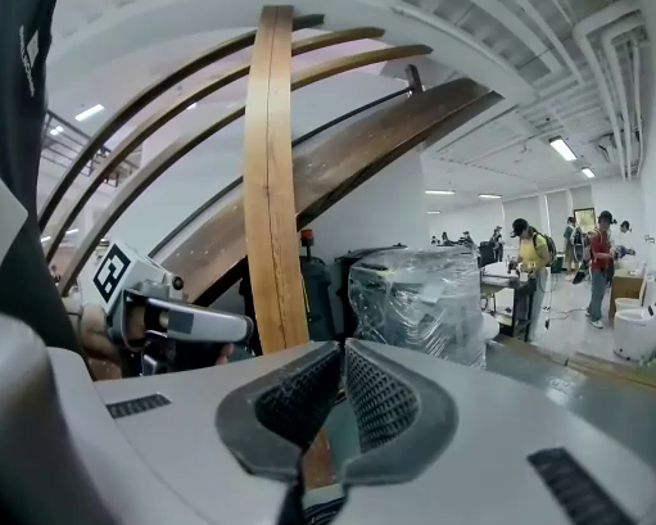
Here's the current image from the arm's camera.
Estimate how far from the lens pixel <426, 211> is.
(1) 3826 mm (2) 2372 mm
2
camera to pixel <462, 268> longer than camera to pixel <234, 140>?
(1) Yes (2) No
2
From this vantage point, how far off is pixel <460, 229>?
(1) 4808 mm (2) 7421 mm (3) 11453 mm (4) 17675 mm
1
